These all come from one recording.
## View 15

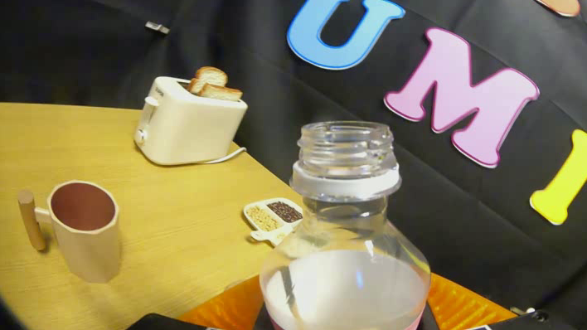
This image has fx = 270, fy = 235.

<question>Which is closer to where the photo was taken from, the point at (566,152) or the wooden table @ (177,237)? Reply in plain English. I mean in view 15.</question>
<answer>Closer: the wooden table @ (177,237)</answer>
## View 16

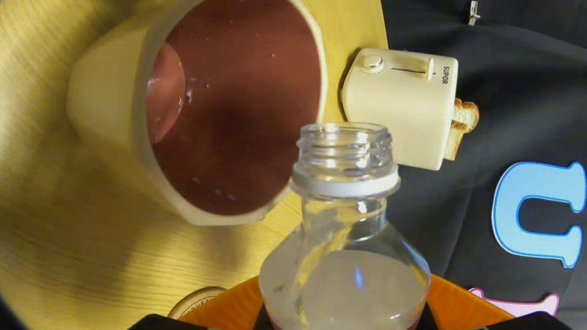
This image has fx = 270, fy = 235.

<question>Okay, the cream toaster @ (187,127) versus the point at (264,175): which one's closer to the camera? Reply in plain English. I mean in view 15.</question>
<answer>Should be the cream toaster @ (187,127).</answer>
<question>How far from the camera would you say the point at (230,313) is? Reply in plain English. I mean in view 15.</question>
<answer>9.7 centimeters, roughly.</answer>
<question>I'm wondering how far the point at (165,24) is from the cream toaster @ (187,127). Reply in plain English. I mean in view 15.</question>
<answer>Approximately 79.3 centimeters.</answer>
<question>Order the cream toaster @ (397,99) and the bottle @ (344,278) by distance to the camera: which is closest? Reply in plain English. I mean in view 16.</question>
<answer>Pretty sure it's the bottle.</answer>
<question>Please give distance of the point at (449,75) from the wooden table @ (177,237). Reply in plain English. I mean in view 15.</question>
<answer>It's about 70.2 centimeters.</answer>
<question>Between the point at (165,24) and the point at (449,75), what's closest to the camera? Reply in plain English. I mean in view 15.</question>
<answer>It looks like the point at (449,75) is nearer.</answer>
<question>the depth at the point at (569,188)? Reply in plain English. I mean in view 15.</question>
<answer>That's 43.7 centimeters.</answer>
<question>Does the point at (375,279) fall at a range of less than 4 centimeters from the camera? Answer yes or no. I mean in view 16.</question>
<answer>no</answer>
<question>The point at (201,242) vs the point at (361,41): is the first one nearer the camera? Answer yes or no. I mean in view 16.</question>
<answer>yes</answer>
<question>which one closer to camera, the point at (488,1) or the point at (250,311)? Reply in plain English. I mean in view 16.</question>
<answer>The point at (250,311).</answer>
